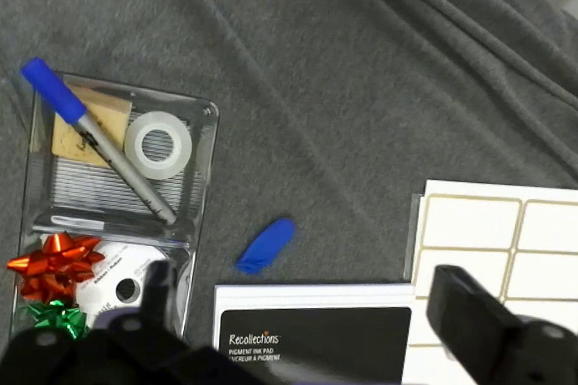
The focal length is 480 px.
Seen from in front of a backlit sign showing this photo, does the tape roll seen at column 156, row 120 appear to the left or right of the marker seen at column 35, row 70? right
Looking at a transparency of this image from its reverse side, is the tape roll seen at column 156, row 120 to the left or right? right
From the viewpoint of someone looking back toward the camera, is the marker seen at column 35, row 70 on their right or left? right
